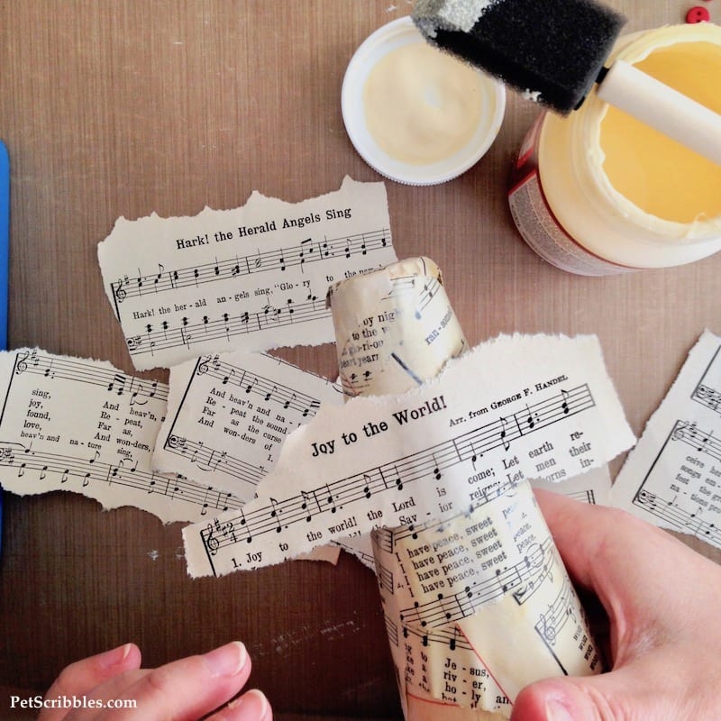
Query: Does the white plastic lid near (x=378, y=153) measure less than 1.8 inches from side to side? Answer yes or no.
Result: no
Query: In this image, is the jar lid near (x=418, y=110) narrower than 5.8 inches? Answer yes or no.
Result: yes
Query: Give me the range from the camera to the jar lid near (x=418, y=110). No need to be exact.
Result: about 15 inches
